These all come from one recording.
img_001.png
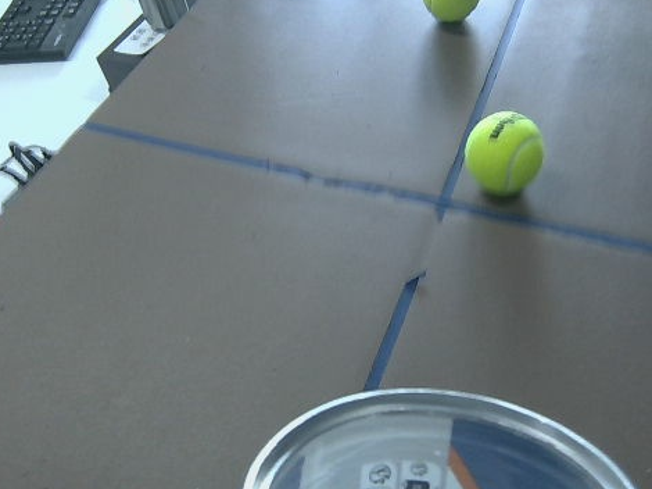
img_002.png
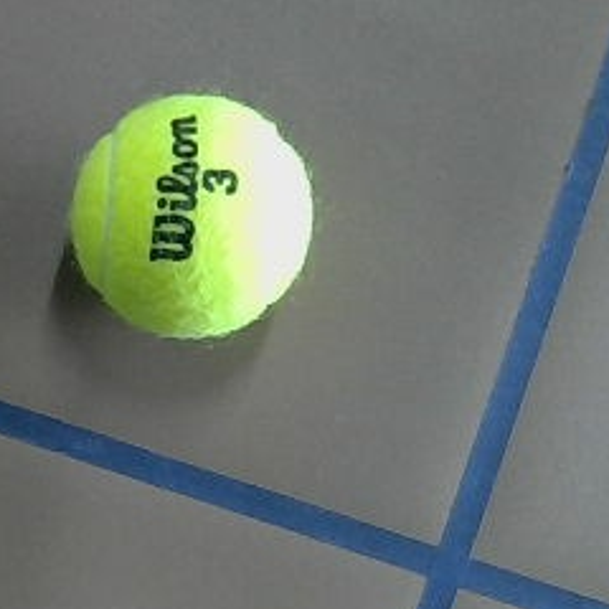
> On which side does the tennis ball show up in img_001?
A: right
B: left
A
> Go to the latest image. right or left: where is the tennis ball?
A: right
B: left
B
